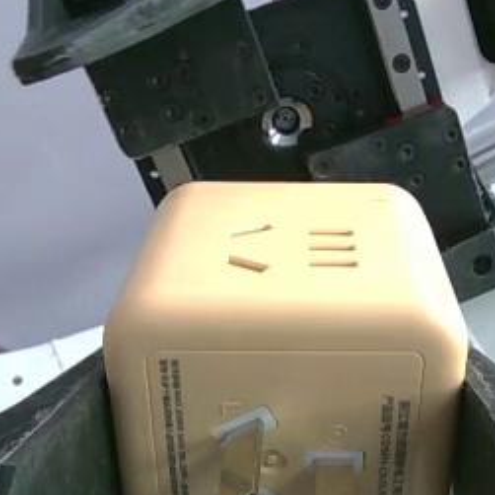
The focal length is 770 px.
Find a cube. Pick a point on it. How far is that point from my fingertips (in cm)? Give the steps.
Where the fingertips would meet: at (290, 357), depth ≈ 14.9 cm
Cube: at (286, 381), depth ≈ 12.1 cm
Ahead = object depth − fingertip depth = 12.1 − 14.9 = -2.8 cm
Right of the fingertips ≈ 0.0 cm
Down from the fingertips ≈ 0.1 cm
Straight-line distance = √(ahead² + right² + down²) = √((-2.8)² + 0.0² + 0.1²) = 2.8 cm
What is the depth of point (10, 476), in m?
0.09
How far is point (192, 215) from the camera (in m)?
0.15
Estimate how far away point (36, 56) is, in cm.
15.2
